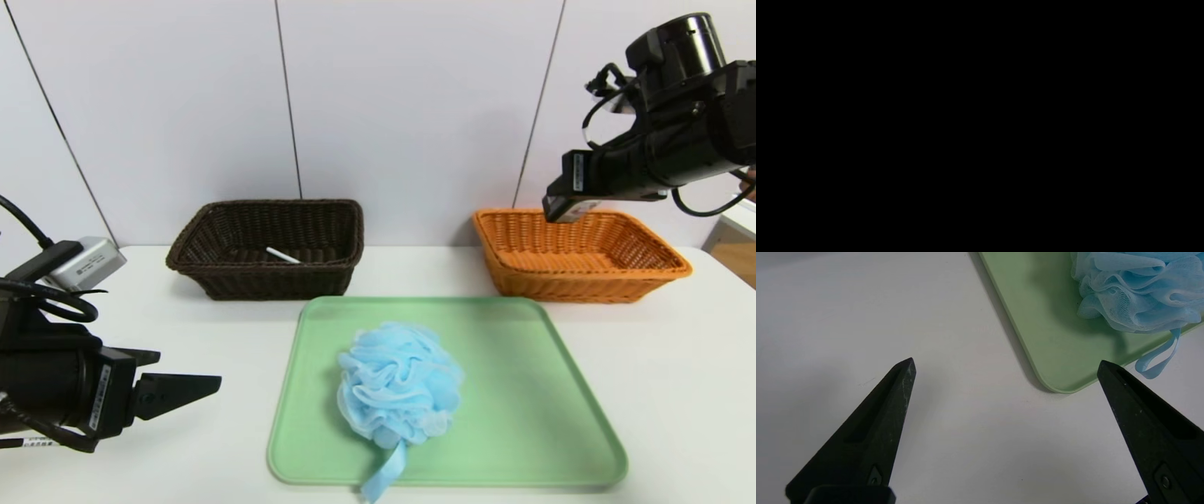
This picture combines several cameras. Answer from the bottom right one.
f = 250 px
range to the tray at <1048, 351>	262 mm
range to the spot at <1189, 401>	291 mm
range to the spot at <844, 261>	238 mm
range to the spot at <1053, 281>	277 mm
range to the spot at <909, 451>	226 mm
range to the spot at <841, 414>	220 mm
